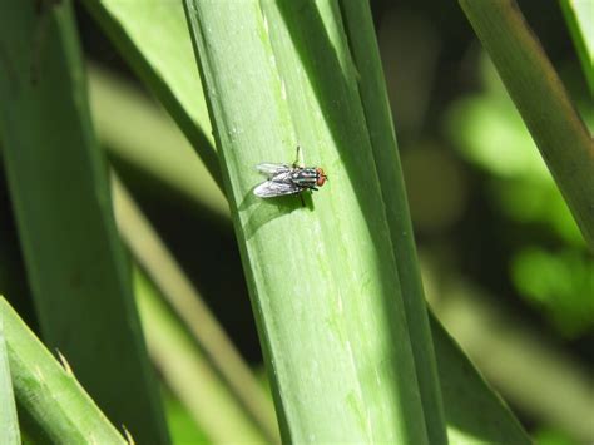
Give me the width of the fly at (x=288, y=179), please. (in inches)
0.3 inches.

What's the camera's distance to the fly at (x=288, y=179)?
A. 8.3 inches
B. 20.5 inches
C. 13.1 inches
A

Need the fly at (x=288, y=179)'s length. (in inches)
0.4 inches.

